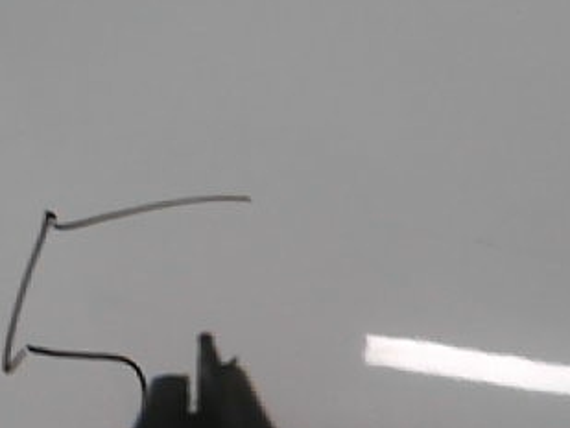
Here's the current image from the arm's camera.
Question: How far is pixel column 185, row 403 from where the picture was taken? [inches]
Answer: 4.1in

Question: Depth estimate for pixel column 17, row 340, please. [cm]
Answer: 40.8cm

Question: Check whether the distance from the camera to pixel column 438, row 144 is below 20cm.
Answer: no

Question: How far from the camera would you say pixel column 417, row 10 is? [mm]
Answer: 402mm

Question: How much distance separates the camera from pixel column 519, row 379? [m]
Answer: 0.364m

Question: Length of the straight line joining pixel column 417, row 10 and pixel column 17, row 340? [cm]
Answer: 23.3cm

